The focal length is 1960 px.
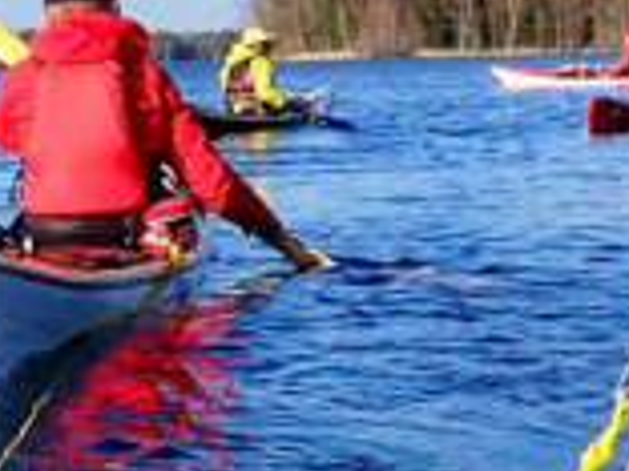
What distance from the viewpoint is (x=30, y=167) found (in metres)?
11.3

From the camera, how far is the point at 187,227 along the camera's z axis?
478 inches

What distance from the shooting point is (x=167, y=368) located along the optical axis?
11.0 metres

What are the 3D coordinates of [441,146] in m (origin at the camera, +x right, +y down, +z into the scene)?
(2.15, -1.56, 35.02)

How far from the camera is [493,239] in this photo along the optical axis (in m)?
18.7

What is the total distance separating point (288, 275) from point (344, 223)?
5367 mm

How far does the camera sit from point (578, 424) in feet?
31.9

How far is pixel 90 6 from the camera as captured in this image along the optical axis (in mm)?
10547

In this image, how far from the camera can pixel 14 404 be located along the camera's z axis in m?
9.76

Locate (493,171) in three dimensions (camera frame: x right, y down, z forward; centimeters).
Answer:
(245, -91, 2825)

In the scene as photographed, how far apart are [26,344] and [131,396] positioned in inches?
25.5

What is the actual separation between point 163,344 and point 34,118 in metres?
1.66

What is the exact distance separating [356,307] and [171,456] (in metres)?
5.26

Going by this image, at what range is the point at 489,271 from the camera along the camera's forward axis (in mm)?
16164

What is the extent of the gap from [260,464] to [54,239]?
301 cm

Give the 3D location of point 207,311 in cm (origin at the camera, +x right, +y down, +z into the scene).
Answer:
(-73, 52, 1332)

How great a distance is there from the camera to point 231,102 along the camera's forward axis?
119ft
